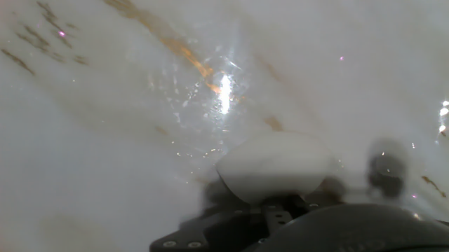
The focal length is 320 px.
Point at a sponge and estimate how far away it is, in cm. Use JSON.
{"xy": [276, 166], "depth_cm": 19.3}
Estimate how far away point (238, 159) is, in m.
0.207
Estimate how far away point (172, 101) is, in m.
0.216
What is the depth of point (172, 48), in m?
0.217
